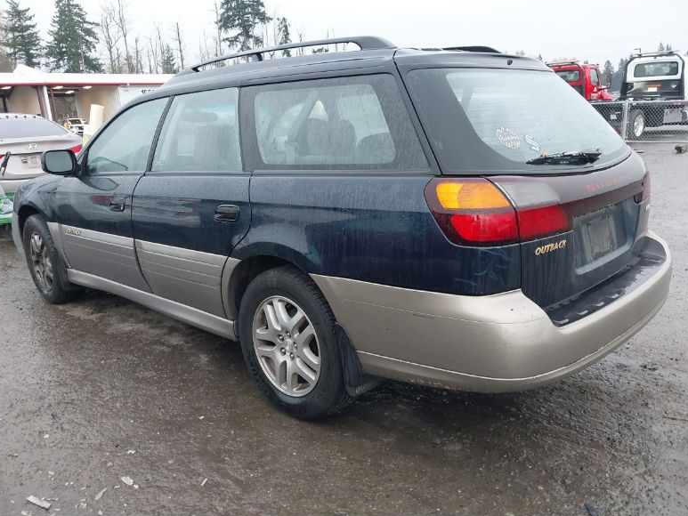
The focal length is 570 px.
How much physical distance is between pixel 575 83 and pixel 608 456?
1948 cm

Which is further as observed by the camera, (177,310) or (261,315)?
(177,310)

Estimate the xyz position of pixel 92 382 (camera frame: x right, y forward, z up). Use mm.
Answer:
(-1504, 3413, -746)

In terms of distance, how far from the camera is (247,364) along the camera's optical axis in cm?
314

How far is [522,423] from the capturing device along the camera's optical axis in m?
2.85

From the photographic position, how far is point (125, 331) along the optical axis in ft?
13.9

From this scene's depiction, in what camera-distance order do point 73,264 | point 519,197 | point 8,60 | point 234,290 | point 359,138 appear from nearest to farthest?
point 519,197 → point 359,138 → point 234,290 → point 73,264 → point 8,60

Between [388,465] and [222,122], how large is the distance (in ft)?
6.60

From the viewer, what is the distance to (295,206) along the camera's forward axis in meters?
2.67

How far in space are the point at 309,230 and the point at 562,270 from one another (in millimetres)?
1097

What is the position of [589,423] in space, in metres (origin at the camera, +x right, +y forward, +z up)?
(1.21, 2.83, -0.81)

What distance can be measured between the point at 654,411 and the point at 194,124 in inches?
117

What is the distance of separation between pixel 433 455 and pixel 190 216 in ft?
5.91

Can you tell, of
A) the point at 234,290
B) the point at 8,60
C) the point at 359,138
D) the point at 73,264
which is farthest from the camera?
the point at 8,60

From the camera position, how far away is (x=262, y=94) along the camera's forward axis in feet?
9.88

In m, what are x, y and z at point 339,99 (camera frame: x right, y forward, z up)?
(-0.02, 2.68, 0.75)

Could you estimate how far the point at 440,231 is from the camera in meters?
2.21

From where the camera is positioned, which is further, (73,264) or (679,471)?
(73,264)

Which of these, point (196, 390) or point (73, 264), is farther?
point (73, 264)

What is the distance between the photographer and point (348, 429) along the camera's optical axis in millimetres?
2855

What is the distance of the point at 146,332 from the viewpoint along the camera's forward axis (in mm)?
4211

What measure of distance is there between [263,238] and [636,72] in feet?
69.4

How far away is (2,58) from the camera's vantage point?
195ft
